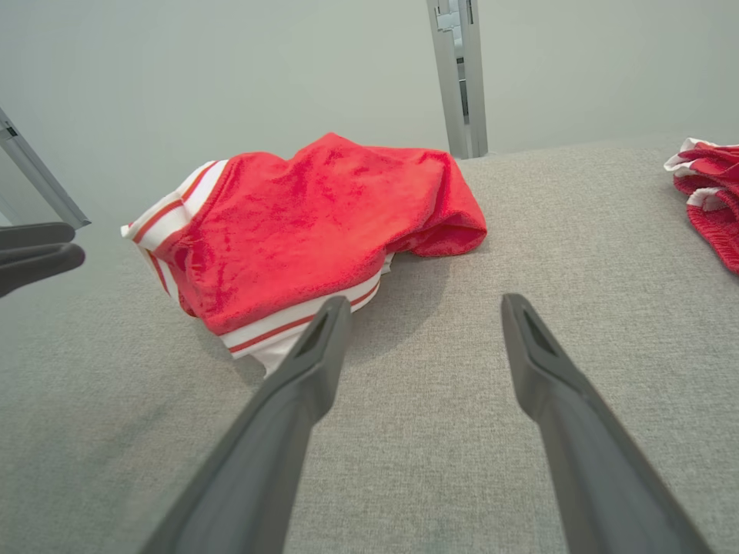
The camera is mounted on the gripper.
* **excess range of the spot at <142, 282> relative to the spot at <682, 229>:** 14.5 cm
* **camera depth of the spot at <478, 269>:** 27.7 cm
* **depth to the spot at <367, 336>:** 25.6 cm
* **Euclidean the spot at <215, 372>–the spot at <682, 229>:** 34.9 cm
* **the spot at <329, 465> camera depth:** 20.4 cm
